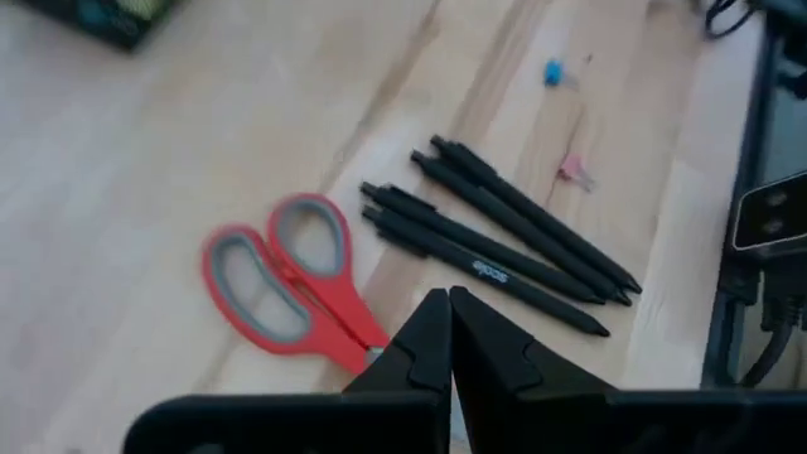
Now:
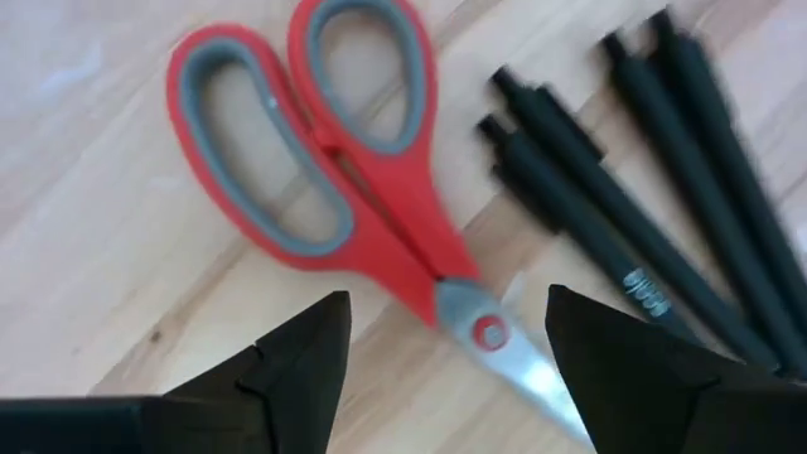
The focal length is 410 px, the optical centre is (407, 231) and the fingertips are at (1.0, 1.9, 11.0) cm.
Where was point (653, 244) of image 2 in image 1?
[485, 245]
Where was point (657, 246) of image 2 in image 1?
[489, 246]
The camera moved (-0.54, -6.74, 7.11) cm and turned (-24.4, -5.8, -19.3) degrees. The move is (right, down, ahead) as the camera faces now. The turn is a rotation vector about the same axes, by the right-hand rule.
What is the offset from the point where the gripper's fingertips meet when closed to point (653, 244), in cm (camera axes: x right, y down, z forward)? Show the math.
Same point in image 1: (485, 245)
Lens distortion: small
Corrected for the turn = (485, 245) rotated by (24.4, 5.8, 19.3) degrees = (557, 99)
Parallax in y = 99 − 244 = -145 px
Pixels from centre = 99 − 231 = -132 px
Depth = (focal length × move down − pixels from centre × move ahead) / parallax = (410 × (-6.74) − (-132) × 7.11) / (-145) = (-2763.4 − (-938.52)) / (-145) = -1824.88 / (-145) = 12.6 cm
Right of the camera = (x − centre x) × depth / focal length = (653 − 407) × 12.6 / 410 = 7.6 cm
Down from the camera = (y − centre y) × depth / focal length = (244 − 231) × 12.6 / 410 = 0.4 cm
Offset = (right, down, depth) − fingertips = (7.6, 0.4, 12.6) − (1.0, 1.9, 11.0) = (6.6, -1.5, 1.6) cm
Between the fingers? no
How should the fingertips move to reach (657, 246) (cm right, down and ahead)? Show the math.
Same point in image 1: (489, 246)
Lens distortion: small
Corrected for the turn = (489, 246) rotated by (24.4, 5.8, 19.3) degrees = (560, 102)
Parallax in y = 102 − 246 = -144 px
Pixels from centre = 102 − 231 = -129 px
Depth = (focal length × move down − pixels from centre × move ahead) / parallax = (410 × (-6.74) − (-129) × 7.11) / (-144) = (-2763.4 − (-917.19)) / (-144) = -1846.21 / (-144) = 12.8 cm
Right of the camera = (x − centre x) × depth / focal length = (657 − 407) × 12.8 / 410 = 7.8 cm
Down from the camera = (y − centre y) × depth / focal length = (246 − 231) × 12.8 / 410 = 0.5 cm
Offset = (right, down, depth) − fingertips = (7.8, 0.5, 12.8) − (1.0, 1.9, 11.0) = (6.8, -1.4, 1.8) cm
Between the fingers? no
